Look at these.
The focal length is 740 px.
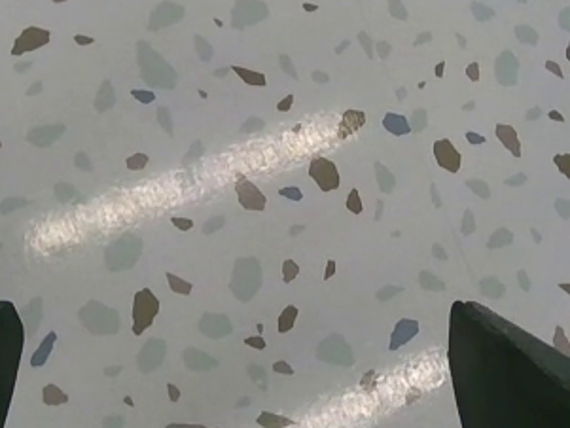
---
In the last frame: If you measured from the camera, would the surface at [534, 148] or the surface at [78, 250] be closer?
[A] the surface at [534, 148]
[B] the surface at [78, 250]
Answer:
B
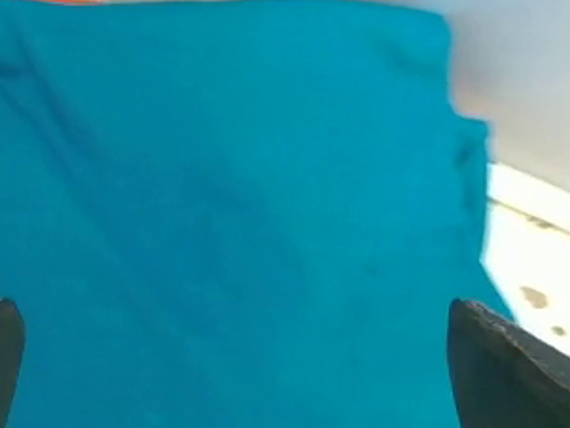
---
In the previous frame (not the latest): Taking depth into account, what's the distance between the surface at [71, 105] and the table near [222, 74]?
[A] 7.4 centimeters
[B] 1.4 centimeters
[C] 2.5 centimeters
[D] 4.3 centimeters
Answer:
A
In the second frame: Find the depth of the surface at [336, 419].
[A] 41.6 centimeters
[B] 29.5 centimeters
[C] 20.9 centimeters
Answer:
B
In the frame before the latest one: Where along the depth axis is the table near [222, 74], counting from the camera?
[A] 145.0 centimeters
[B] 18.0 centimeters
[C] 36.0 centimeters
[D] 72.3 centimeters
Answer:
C
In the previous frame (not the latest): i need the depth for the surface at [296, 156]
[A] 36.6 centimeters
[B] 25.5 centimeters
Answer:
A
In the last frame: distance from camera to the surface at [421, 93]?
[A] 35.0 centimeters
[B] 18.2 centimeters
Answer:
A
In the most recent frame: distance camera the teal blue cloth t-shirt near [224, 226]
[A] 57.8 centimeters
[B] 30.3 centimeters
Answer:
B
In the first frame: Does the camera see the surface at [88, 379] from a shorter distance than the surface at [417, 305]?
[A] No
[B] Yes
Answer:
B
